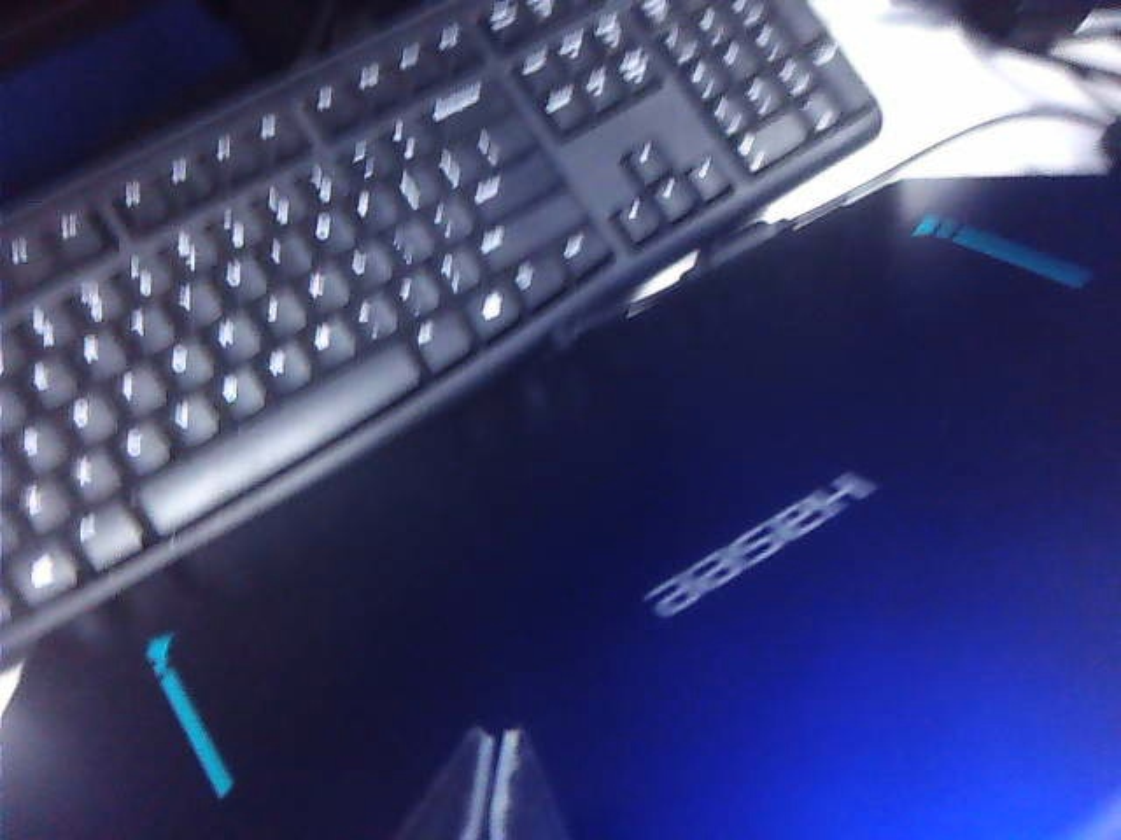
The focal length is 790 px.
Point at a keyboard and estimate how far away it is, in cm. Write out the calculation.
Position in the image: (270, 287)
Edge pixels: (268, 85), (451, 399)
Apparent size = sqrt((451 - 268)**2 + (399 - 85)**2) = 363 px
Real size ~ 14.6 cm
Depth = focal length * real size / apparent size = 790 * 14.6 / 363 = 31.8 cm
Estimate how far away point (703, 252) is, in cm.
34.9
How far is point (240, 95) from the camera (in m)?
0.317
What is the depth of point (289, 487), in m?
0.288
